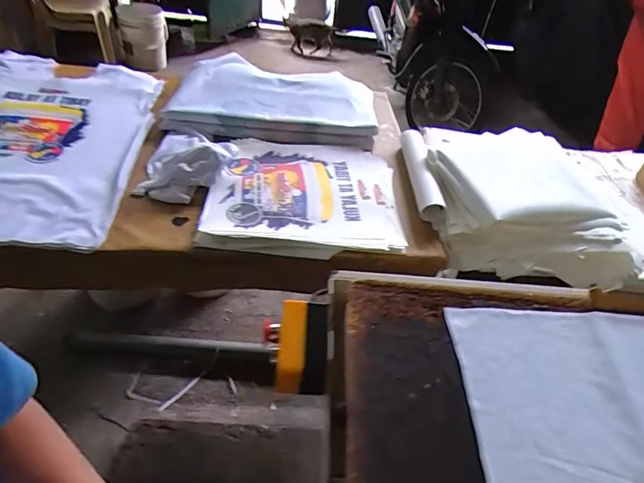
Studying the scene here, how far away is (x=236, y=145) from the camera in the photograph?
1118 mm

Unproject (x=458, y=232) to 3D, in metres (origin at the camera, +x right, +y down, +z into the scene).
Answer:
(0.288, -0.019, 0.965)

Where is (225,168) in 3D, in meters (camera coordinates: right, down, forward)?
(-0.219, -0.167, 1.038)

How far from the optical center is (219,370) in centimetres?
154.3

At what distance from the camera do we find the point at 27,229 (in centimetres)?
87.6

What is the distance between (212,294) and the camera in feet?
5.850

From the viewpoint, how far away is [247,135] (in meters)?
1.187

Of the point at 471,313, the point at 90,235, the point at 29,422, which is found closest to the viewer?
the point at 29,422

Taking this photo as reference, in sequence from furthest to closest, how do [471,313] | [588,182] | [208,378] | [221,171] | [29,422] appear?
1. [208,378]
2. [588,182]
3. [221,171]
4. [471,313]
5. [29,422]

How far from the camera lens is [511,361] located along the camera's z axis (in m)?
0.568

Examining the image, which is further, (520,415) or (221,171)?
(221,171)

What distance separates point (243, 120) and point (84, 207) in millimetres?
432

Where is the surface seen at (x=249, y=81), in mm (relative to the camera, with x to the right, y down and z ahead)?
(-202, -446, 1272)

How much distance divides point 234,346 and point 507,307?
1.101 m

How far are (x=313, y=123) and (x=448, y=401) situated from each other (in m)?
0.848

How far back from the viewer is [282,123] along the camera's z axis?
3.912 feet

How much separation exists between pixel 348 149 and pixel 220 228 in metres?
0.432

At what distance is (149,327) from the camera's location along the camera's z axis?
1.638 metres

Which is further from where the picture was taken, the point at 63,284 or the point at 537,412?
the point at 63,284

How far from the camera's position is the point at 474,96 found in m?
2.378

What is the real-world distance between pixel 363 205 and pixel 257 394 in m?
0.792

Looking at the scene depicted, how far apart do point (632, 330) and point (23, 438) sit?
0.697 m

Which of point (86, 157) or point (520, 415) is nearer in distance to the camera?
point (520, 415)
